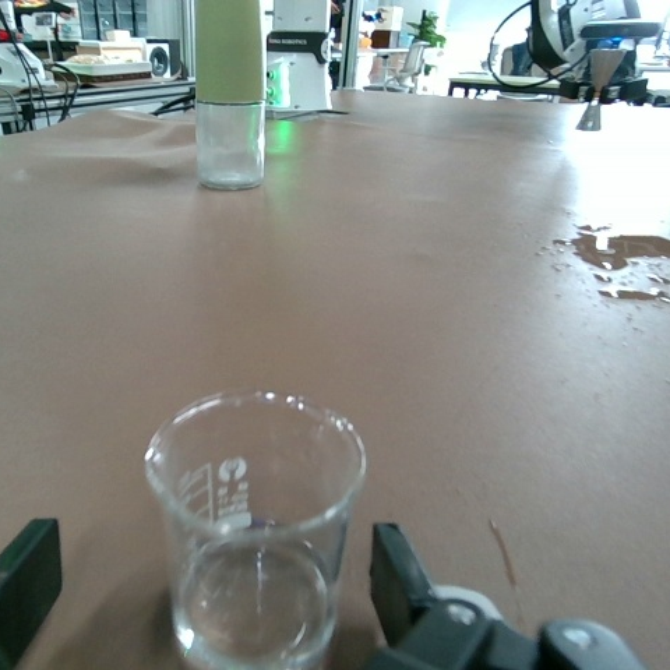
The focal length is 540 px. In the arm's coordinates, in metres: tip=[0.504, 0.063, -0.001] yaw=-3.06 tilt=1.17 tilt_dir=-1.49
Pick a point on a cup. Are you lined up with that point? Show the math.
Cup: at (257, 471)
Spot straight below the gripper: (221, 547)
Error right in the picture ≈ 0.012 m
Error up in the picture ≈ 0.036 m
Picture right, in the arm's axes = (cos(yaw), sin(yaw)) = (cos(-3.06), sin(-3.06)) = (-0.997, -0.082)
Picture up, in the arm's axes = (-sin(yaw), cos(yaw)) = (0.082, -0.997)
Move = error right × picture right + error up × picture up = 0.012 × (-0.997, -0.082) + 0.036 × (0.082, -0.997) = (-0.009, -0.037) m
New position = tip + move = (0.504, 0.063) + (-0.009, -0.037) = (0.495, 0.026) m
Distance to move = √((-0.009)² + (-0.037)²) = 0.038 m
Lined up (within 0.02 m)? 0.038 ≥ 0.02, so no
